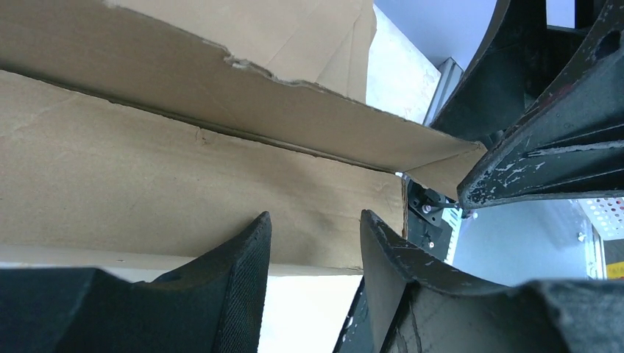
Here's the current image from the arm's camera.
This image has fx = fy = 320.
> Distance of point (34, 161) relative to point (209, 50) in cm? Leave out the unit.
7.8
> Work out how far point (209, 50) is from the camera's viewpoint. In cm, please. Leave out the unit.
10.0
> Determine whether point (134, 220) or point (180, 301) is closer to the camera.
point (180, 301)
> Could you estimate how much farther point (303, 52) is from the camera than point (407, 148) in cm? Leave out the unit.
27.2
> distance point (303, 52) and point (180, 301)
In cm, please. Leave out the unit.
43.0
